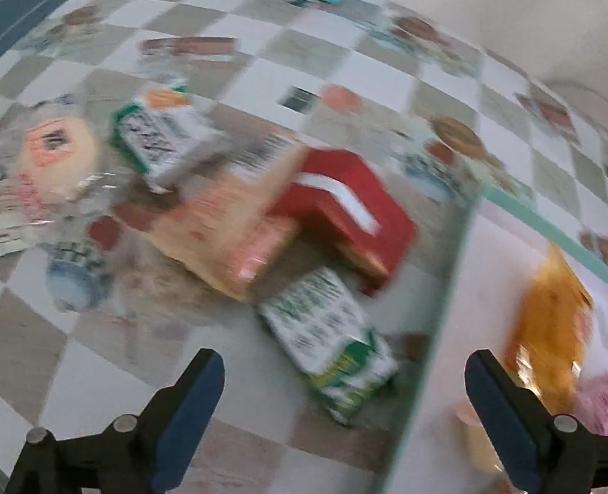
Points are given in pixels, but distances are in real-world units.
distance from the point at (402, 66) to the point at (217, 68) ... 6.6in.
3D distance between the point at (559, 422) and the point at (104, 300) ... 8.1in.
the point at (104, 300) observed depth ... 6.6in.
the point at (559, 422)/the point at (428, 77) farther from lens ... The point at (428, 77).
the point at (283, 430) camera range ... 6.1in.
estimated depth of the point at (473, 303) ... 7.8in.
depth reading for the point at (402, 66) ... 11.2in.
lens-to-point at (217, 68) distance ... 9.7in.
